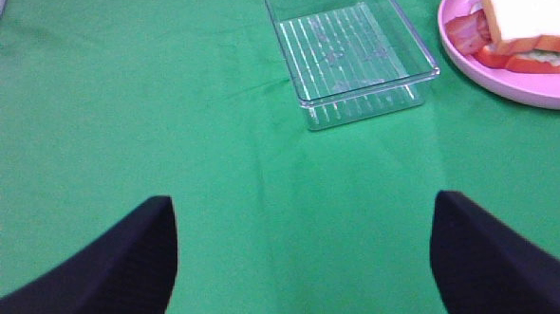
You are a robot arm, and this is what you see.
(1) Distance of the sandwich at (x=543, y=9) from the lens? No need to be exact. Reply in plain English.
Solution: The sandwich at (x=543, y=9) sits 46 centimeters from the camera.
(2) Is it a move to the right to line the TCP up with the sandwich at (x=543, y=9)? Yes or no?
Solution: yes
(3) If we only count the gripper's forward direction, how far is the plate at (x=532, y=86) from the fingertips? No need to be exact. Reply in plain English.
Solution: Counting only the direction the gripper points, the plate at (x=532, y=86) is ahead of the jaw tips by 33 centimeters.
